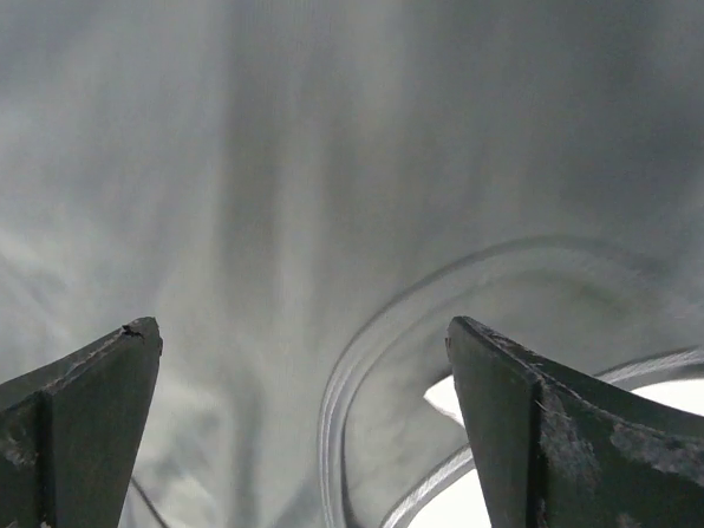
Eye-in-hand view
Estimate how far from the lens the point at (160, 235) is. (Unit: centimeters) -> 21.6
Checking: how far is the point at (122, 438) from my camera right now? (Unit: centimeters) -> 11.3
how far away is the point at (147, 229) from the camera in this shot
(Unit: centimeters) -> 21.7
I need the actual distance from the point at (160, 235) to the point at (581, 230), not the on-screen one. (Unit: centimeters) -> 16.4
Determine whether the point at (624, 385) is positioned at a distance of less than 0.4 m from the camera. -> Yes
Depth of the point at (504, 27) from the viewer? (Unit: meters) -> 0.161
